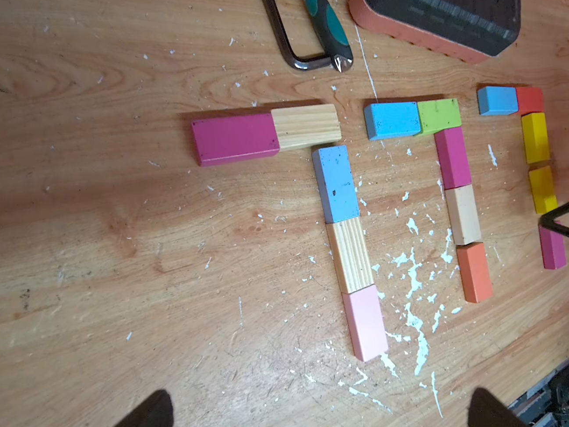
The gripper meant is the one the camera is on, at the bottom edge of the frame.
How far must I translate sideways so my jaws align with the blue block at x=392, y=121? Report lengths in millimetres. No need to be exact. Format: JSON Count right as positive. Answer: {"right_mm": 71}
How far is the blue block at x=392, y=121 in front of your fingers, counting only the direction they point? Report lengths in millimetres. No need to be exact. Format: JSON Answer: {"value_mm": 239}
